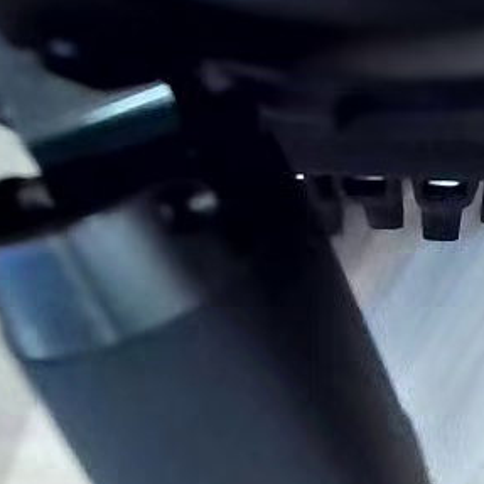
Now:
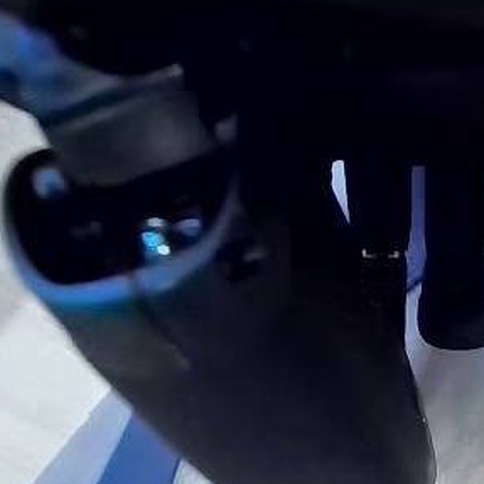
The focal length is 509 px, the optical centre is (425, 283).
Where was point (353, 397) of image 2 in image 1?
on the gripper
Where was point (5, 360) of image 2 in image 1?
hidden
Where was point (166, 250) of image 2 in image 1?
moved
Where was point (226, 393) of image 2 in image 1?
on the gripper
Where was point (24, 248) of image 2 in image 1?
on the gripper
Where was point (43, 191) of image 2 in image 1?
on the gripper
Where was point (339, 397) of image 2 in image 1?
on the gripper
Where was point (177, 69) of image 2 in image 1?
on the gripper
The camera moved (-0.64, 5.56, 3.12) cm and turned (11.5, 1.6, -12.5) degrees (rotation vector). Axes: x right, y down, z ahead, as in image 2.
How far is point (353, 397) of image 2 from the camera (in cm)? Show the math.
Same point in image 1: it moves with the camera, so can't triangulate
Estimated depth ≈ 6.9 cm
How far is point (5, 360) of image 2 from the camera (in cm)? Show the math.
Same point in image 1: hidden, so can't triangulate
Estimated depth ≈ 43.0 cm
